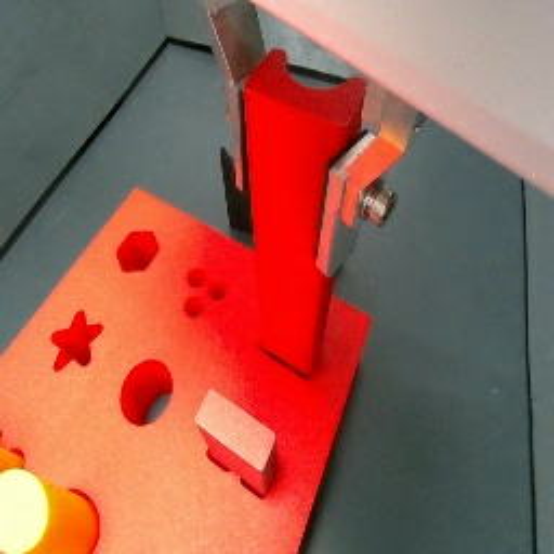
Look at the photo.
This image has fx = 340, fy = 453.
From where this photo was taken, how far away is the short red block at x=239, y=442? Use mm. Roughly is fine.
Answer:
166 millimeters
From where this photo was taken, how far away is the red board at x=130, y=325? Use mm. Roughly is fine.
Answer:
252 millimeters
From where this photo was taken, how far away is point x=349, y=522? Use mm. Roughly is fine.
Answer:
238 millimeters
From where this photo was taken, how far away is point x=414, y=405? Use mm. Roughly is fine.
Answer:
273 millimeters
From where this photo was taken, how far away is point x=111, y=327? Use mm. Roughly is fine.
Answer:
252 millimeters
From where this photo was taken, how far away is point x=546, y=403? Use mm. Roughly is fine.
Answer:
257 millimeters
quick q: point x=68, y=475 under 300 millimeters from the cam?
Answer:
yes
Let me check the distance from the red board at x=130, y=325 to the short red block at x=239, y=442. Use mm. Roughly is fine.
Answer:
129 millimeters
